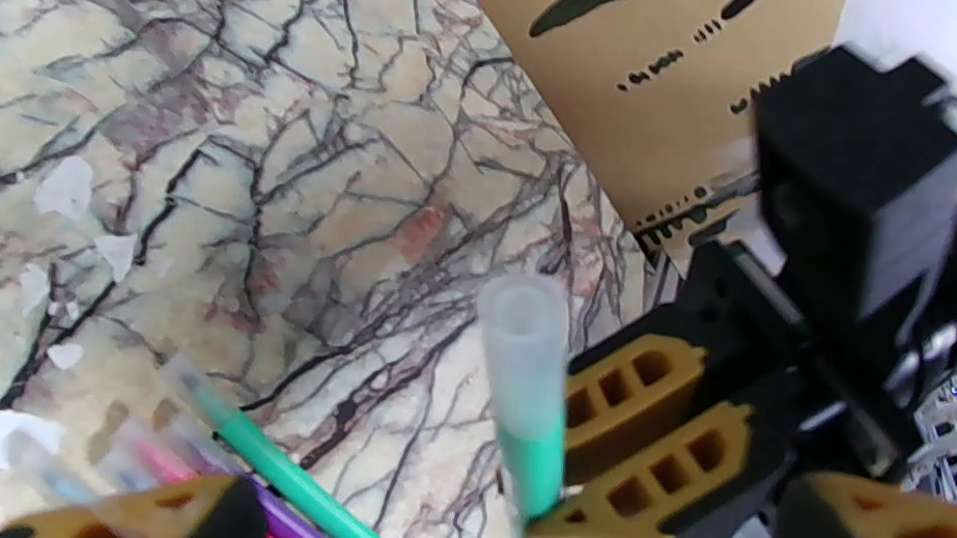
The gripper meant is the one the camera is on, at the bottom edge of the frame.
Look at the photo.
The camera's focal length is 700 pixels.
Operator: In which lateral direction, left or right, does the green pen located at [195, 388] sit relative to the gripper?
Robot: Left.
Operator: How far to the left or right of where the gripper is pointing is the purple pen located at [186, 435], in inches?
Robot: Left by 5.0 inches.
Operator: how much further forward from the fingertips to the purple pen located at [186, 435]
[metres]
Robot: 0.113 metres.
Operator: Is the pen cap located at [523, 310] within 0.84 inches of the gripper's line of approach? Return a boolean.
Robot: True
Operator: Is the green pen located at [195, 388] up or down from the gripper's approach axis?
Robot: Down.
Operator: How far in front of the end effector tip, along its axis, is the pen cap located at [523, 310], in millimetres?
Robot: 34 millimetres.
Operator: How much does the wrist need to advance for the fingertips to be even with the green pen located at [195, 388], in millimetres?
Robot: 132 millimetres.
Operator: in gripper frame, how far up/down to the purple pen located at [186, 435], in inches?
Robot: Down by 4.8 inches.
